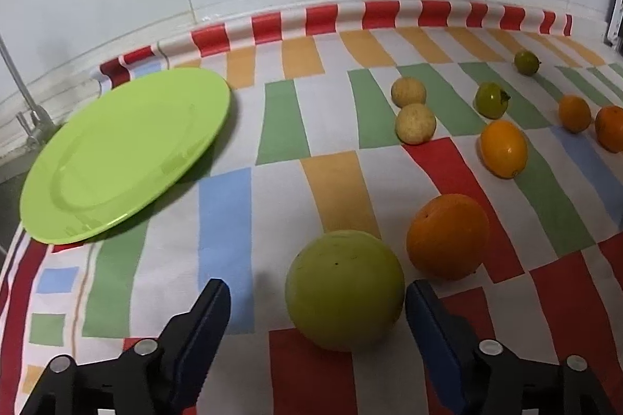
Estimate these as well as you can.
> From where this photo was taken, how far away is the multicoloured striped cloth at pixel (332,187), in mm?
About 191 mm
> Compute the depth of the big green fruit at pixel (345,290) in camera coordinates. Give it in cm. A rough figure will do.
About 10 cm
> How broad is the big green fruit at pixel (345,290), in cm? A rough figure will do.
About 4 cm
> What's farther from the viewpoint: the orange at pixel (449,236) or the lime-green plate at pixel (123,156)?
The lime-green plate
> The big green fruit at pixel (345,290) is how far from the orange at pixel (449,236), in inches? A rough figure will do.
About 2 in
